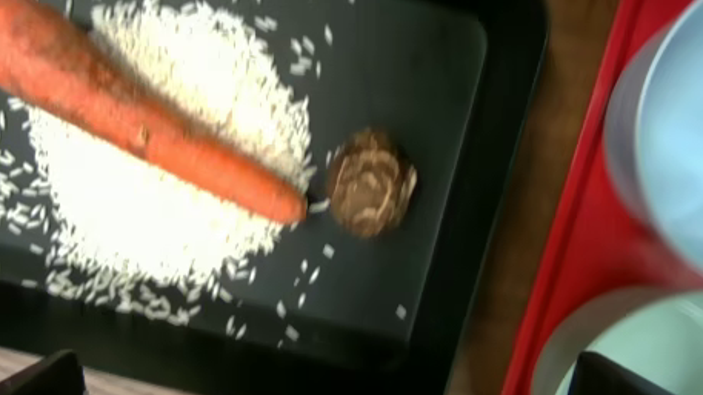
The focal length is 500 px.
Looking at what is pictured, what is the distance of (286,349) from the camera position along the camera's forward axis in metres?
0.229

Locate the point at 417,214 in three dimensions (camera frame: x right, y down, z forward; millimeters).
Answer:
(29, 8, 223)

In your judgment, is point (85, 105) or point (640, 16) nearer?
point (85, 105)

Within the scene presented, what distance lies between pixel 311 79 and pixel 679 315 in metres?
0.196

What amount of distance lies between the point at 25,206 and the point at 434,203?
0.607ft

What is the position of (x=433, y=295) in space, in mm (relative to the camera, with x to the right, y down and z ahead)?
(36, 43, 221)

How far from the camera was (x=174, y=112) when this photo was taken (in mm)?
194

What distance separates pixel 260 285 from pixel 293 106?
0.081 meters

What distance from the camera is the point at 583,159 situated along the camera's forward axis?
0.219 m

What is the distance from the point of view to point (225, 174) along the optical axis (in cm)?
19.6

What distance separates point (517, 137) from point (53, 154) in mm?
196

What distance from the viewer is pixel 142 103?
188 millimetres

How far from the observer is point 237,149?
0.202 meters

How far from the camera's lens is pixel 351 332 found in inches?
9.02

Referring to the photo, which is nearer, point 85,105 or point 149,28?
point 85,105

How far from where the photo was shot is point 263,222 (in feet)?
0.727

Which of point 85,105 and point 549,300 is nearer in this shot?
point 85,105

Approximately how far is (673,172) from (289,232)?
168 mm

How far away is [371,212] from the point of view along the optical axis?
0.195 m

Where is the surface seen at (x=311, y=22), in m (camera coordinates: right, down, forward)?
(-0.017, -0.074, 0.211)

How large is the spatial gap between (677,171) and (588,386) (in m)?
0.167
